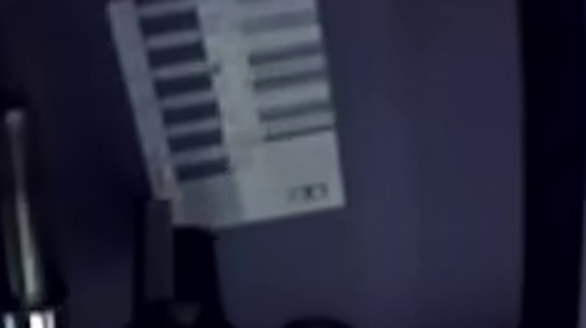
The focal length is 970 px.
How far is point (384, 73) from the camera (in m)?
0.170
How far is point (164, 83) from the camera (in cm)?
17.2
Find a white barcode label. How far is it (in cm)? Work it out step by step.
Location: (219, 46)
Edges: (135, 118), (328, 86)
Apparent size = sqrt((328 - 135)^2 + (118 - 86)^2) = 196 px
Real size ≈ 3.5 cm
Depth = focal length * real size / apparent size = 970 * 3.5 / 196 = 17.3 cm
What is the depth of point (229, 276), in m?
0.193
